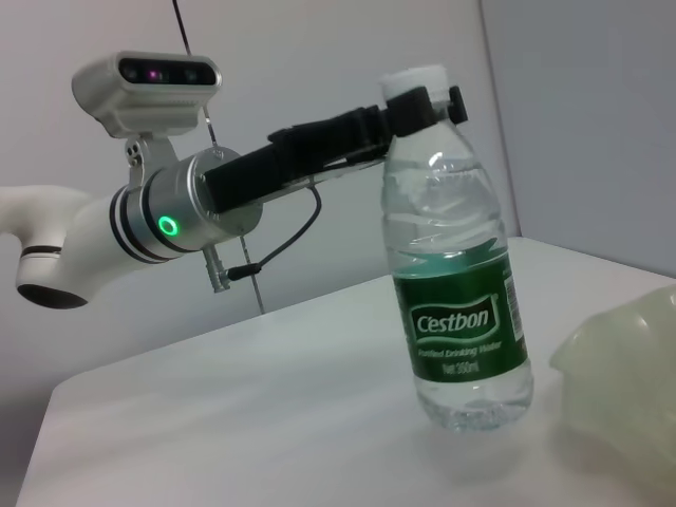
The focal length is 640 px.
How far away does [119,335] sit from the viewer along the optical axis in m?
0.752

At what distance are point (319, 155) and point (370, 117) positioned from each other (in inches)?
1.21

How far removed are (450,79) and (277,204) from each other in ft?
0.865

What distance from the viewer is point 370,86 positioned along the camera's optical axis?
775 mm

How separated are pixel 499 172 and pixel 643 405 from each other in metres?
0.471

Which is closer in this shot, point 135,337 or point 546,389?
point 546,389

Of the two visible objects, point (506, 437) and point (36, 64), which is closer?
point (506, 437)

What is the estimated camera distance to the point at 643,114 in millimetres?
582

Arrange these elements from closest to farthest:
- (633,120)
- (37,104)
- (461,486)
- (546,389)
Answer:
(461,486) < (546,389) < (633,120) < (37,104)

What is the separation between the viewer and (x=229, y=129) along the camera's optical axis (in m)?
0.747

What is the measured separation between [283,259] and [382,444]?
0.389 metres

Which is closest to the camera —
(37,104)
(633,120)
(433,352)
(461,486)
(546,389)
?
(433,352)

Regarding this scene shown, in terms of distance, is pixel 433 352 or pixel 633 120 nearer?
pixel 433 352

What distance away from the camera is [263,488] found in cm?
42.7

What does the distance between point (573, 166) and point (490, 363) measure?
1.511ft

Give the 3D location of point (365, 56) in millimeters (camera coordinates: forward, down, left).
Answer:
(767, -238, -25)

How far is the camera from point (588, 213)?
2.294 feet

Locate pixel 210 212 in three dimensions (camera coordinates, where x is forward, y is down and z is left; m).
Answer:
(0.350, -0.023, 0.073)

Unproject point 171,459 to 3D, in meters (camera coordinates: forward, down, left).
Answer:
(0.492, 0.156, 0.132)

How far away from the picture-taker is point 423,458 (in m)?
0.418

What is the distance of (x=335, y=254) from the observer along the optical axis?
31.95 inches

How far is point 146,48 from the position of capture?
2.322ft

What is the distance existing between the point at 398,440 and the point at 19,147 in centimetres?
51.6
